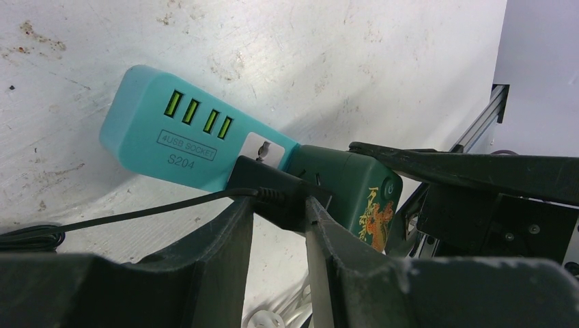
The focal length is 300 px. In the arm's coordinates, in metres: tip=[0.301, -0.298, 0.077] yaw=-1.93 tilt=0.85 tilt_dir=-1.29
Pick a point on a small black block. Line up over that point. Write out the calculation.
Small black block: pixel (273, 188)
Spot straight below the gripper: (274, 199)
Error right in the picture ≈ 0.004 m
Error up in the picture ≈ 0.003 m
Picture right, in the arm's axes = (cos(yaw), sin(yaw)) = (cos(-1.93), sin(-1.93)) = (-0.352, -0.936)
Picture up, in the arm's axes = (-sin(yaw), cos(yaw)) = (0.936, -0.352)
Move = error right × picture right + error up × picture up = 0.004 × (-0.352, -0.936) + 0.003 × (0.936, -0.352) = (0.001, -0.005) m
New position = tip + move = (0.301, -0.298) + (0.001, -0.005) = (0.302, -0.303) m
Distance to move = √(0.001² + (-0.005)²) = 0.005 m
Lined up before the move (within 0.02 m)? 0.005 < 0.02, so yes
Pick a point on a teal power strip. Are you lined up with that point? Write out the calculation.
Teal power strip: pixel (184, 137)
Spot straight below the gripper: (274, 199)
Error right in the picture ≈ -0.028 m
Error up in the picture ≈ 0.031 m
Picture right, in the arm's axes = (cos(yaw), sin(yaw)) = (cos(-1.93), sin(-1.93)) = (-0.352, -0.936)
Picture up, in the arm's axes = (-sin(yaw), cos(yaw)) = (0.936, -0.352)
Move = error right × picture right + error up × picture up = -0.028 × (-0.352, -0.936) + 0.031 × (0.936, -0.352) = (0.039, 0.015) m
New position = tip + move = (0.301, -0.298) + (0.039, 0.015) = (0.340, -0.283) m
Distance to move = √(0.039² + 0.015²) = 0.042 m
Lined up (within 0.02 m)? 0.042 ≥ 0.02, so no
